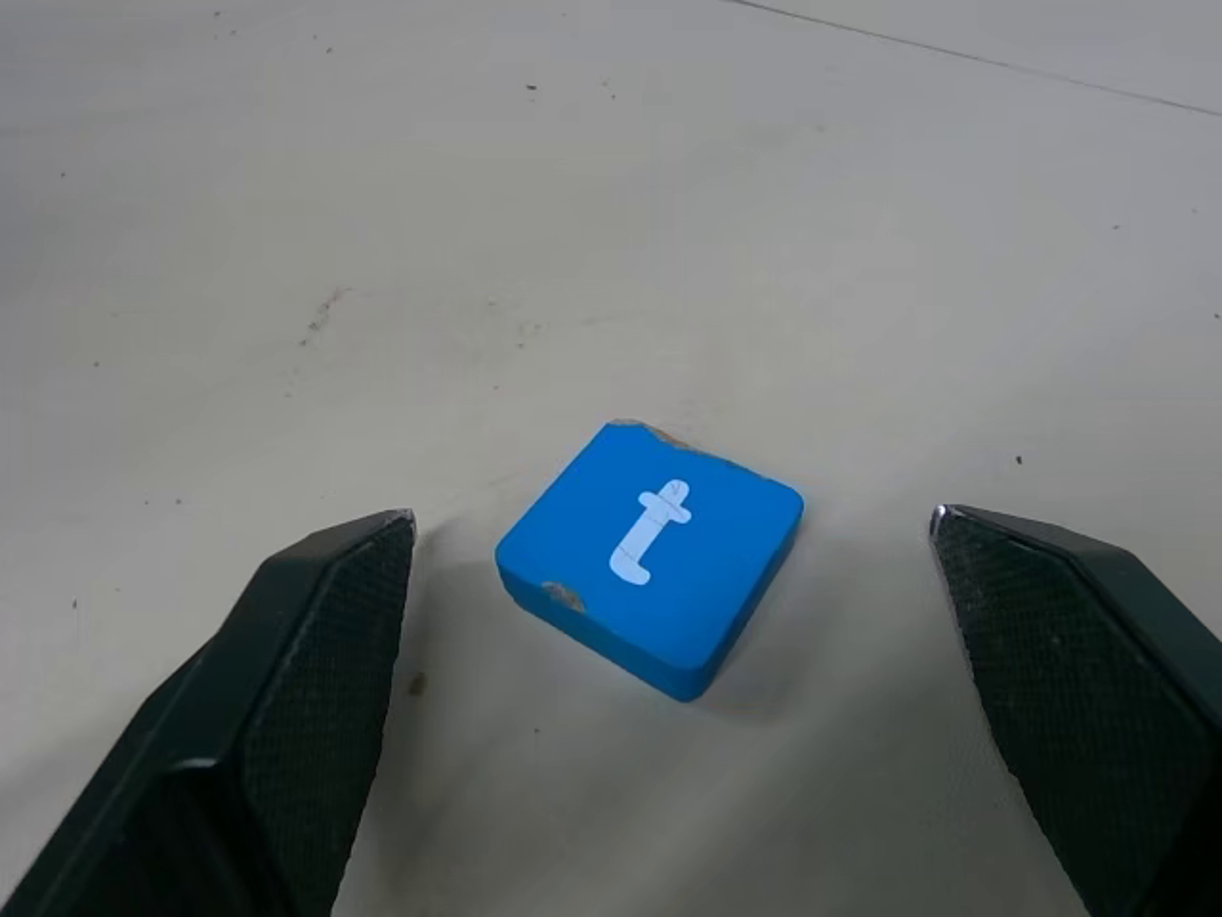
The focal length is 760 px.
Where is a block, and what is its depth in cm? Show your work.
Location: (652, 549)
Opposite edges: (552, 485), (755, 607)
Size in the image = √((755 − 552)² + (607 − 485)²) = 237 px
Real size ≈ 3.2 cm
Distance from the camera = focal length × real size ÷ size in the image = 760 × 3.2 ÷ 237 = 10.3 cm
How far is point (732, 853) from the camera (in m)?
0.083
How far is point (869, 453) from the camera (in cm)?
11.7
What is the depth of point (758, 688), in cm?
9.6
